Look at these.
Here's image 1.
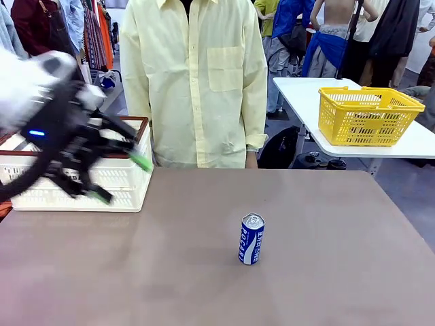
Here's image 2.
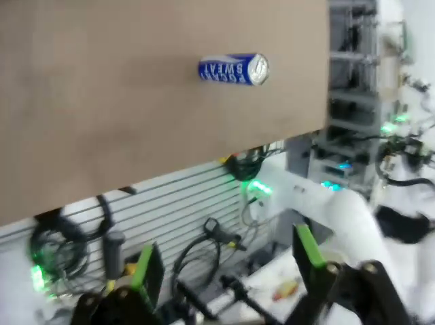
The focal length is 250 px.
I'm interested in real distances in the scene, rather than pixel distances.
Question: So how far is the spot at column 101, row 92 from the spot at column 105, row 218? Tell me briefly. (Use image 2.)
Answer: approx 11.8 in

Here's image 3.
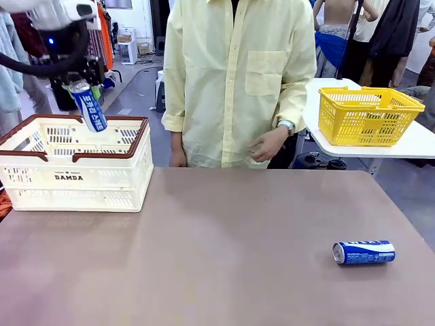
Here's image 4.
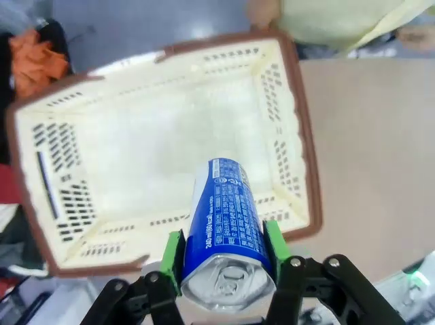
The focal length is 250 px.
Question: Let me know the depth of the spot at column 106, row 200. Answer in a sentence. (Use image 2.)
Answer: The depth is 20.2 in.

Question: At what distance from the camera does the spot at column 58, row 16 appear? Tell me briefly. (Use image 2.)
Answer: 10.1 in or so.

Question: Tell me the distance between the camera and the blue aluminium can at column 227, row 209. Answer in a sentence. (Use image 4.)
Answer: I'd estimate 6.0 in.

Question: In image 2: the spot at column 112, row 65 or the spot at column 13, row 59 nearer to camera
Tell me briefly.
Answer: The spot at column 13, row 59, I think.

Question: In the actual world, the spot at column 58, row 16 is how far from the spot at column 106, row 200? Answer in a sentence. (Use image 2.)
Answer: I'd say 15.3 in.

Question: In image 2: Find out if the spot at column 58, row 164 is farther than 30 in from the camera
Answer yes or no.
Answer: no

